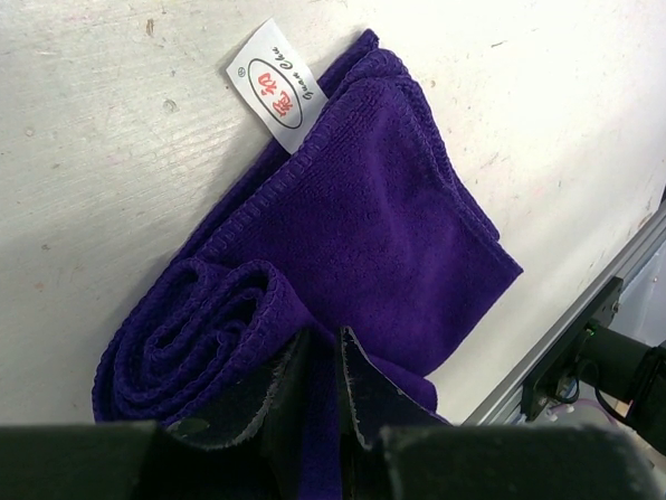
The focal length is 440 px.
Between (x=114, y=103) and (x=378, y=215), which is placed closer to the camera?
(x=114, y=103)

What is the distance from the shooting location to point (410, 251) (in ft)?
0.580

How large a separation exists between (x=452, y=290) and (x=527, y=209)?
117 mm

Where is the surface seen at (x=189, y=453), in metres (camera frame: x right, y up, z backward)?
(-0.015, -0.022, -0.047)

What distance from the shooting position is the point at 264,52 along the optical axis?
12.9 centimetres

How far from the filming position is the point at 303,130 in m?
0.146

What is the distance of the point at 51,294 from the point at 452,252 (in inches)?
5.91

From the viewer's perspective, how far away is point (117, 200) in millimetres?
116

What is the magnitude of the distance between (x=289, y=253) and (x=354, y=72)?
0.063 metres

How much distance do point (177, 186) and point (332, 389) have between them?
7.9 cm

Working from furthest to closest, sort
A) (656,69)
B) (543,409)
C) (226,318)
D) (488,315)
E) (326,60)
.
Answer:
(543,409), (656,69), (488,315), (326,60), (226,318)

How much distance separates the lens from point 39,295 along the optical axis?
0.365ft

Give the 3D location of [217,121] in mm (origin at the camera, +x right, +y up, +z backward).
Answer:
(-33, 37, -127)

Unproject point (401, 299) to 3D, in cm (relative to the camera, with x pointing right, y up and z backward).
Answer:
(2.9, -2.1, -18.2)

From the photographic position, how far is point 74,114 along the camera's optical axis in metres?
0.104

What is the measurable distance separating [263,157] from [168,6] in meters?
0.047

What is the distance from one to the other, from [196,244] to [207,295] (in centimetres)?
1.8

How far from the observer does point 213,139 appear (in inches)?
5.03

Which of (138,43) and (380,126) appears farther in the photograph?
(380,126)

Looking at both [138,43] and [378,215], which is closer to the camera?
[138,43]

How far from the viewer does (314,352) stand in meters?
0.142

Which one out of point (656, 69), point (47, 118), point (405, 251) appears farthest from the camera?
point (656, 69)

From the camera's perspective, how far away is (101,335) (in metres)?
0.125
